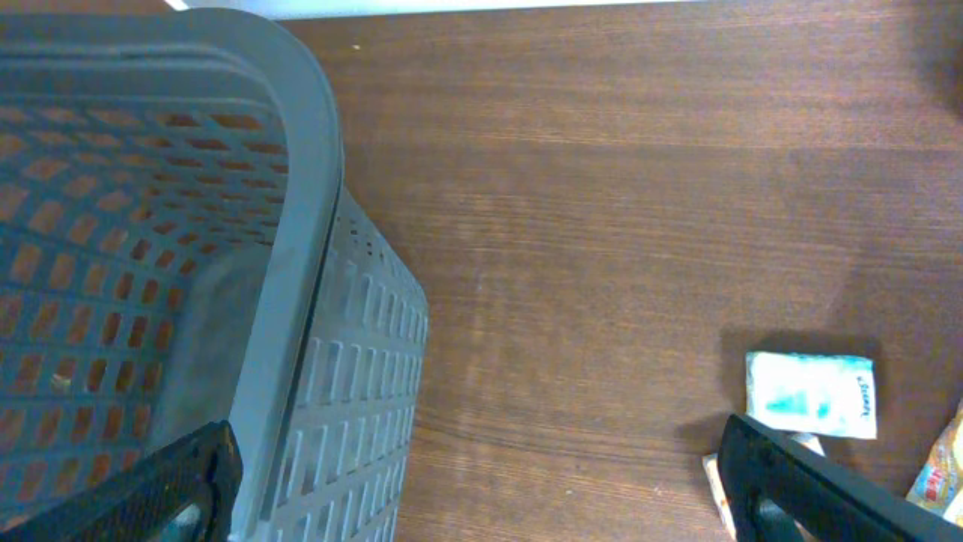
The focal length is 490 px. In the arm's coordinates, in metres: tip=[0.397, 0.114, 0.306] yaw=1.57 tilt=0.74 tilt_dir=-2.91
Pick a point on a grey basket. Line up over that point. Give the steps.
Grey basket: pixel (151, 226)
Where the gripper would land: (561, 413)
Gap right in the picture ~ -0.306 m
Gap up in the picture ~ 0.137 m
Picture right, in the arm's axes = (cos(yaw), sin(yaw)) = (cos(1.57), sin(1.57)) = (0.001, 1.000)
Picture up, in the arm's axes = (-sin(yaw), cos(yaw)) = (-1.000, 0.001)
Move = gap right * picture right + gap up * picture up = -0.306 * (0.001, 1.000) + 0.137 * (-1.000, 0.001) = (-0.137, -0.306) m
Target = tip + move = (0.397, 0.114) + (-0.137, -0.306) = (0.260, -0.192) m
Length of the move = sqrt((-0.137)**2 + (-0.306)**2) = 0.335 m
Lined up before moving (within 0.02 m)? 0.335 >= 0.02, so no
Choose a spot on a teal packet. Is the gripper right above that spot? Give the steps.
Teal packet: pixel (808, 395)
Where the gripper would land: (561, 413)
Gap right in the picture ~ 0.173 m
Gap up in the picture ~ 0.014 m
Picture right, in the arm's axes = (cos(yaw), sin(yaw)) = (cos(1.57), sin(1.57)) = (0.001, 1.000)
Picture up, in the arm's axes = (-sin(yaw), cos(yaw)) = (-1.000, 0.001)
Move = gap right * picture right + gap up * picture up = 0.173 * (0.001, 1.000) + 0.014 * (-1.000, 0.001) = (-0.014, 0.173) m
Target = tip + move = (0.397, 0.114) + (-0.014, 0.173) = (0.383, 0.287) m
Length of the move = sqrt((-0.014)**2 + 0.173**2) = 0.174 m
Lined up (within 0.02 m)? 0.174 >= 0.02, so no
